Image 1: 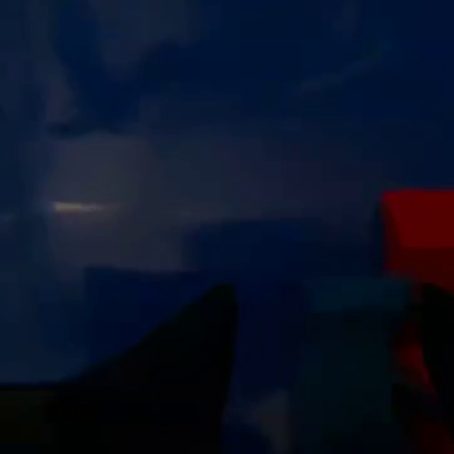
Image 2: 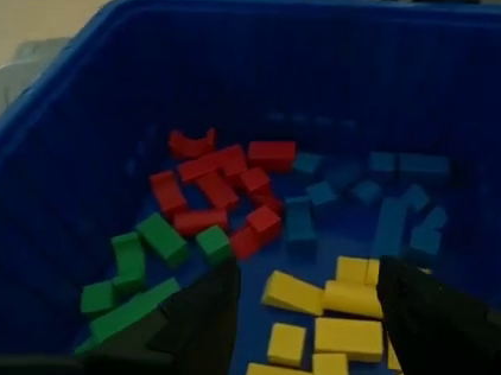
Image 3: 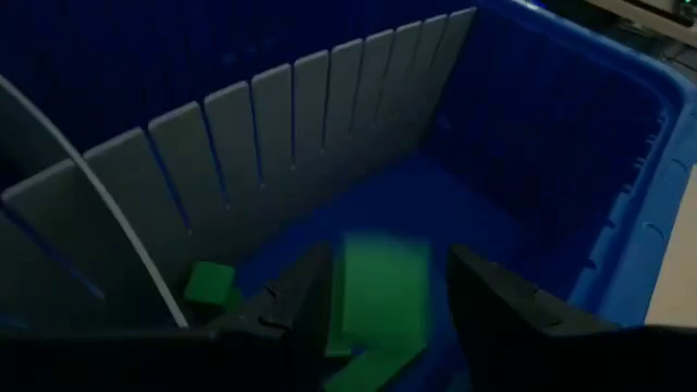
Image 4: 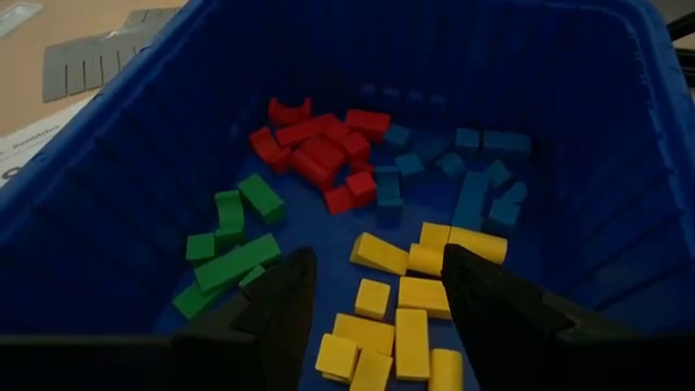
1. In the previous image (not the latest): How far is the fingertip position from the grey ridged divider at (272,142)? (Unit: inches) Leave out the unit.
6.3
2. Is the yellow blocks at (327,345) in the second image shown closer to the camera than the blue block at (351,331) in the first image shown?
no
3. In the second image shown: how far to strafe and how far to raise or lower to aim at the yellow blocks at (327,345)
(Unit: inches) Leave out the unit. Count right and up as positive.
(1.4, -7.1)
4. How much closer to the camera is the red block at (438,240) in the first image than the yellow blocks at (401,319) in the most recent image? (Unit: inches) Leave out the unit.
8.7
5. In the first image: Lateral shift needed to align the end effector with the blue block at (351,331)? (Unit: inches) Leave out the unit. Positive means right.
0.3
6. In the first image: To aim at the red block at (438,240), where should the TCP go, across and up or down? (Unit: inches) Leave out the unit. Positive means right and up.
(1.3, 0.5)
